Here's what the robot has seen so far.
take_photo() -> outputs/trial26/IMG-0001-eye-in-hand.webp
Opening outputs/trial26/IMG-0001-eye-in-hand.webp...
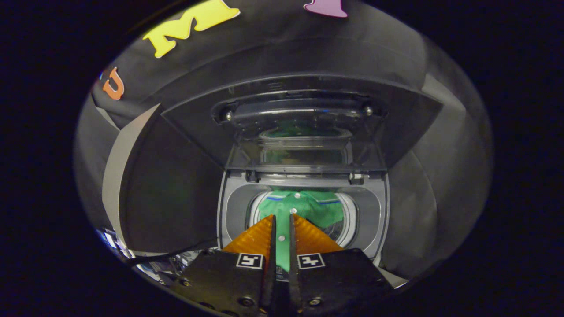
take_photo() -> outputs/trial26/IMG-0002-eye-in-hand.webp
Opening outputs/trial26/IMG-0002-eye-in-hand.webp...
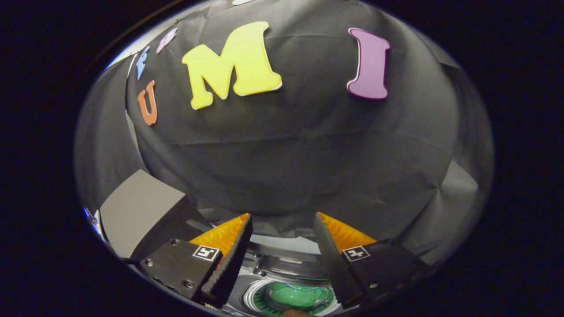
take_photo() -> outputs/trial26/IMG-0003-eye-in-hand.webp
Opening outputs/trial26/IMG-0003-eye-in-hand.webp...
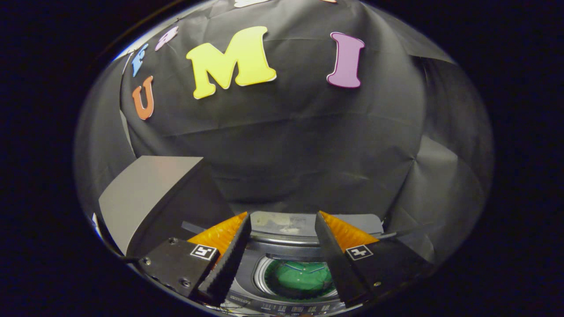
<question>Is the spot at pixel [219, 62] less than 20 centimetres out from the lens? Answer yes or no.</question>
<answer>no</answer>
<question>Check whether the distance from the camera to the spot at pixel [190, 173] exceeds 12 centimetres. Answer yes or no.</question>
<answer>yes</answer>
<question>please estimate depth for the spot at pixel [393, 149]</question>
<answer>48 centimetres</answer>
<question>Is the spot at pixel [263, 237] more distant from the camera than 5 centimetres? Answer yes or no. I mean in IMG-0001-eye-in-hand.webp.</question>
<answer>yes</answer>
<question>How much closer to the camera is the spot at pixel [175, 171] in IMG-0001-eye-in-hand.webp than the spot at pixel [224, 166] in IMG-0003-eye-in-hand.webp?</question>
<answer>46 centimetres</answer>
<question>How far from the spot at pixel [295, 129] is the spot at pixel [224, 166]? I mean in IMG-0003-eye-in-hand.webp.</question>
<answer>43 centimetres</answer>
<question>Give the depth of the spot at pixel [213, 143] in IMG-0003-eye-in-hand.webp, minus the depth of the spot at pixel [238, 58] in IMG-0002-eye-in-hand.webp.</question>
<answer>32 centimetres</answer>
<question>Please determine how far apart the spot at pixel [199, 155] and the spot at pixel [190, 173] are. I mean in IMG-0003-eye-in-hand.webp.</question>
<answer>50 centimetres</answer>
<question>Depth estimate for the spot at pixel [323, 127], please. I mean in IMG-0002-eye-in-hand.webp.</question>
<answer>39 centimetres</answer>
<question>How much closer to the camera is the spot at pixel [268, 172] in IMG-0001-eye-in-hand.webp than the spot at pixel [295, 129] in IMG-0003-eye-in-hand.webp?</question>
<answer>23 centimetres</answer>
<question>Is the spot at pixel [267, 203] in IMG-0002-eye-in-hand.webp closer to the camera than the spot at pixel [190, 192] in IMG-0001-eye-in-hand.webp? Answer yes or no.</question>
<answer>no</answer>
